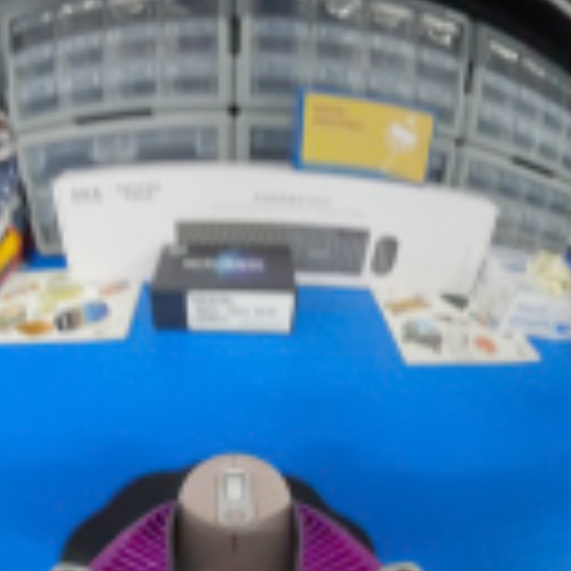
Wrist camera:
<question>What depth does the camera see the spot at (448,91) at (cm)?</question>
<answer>42.4 cm.</answer>
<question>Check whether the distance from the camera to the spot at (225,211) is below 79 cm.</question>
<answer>Yes.</answer>
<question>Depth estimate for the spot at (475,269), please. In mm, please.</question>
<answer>501 mm.</answer>
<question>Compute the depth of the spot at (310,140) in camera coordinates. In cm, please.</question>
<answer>39.4 cm.</answer>
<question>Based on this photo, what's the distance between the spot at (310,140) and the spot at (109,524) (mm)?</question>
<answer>394 mm.</answer>
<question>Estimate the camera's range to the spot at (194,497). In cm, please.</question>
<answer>12.1 cm.</answer>
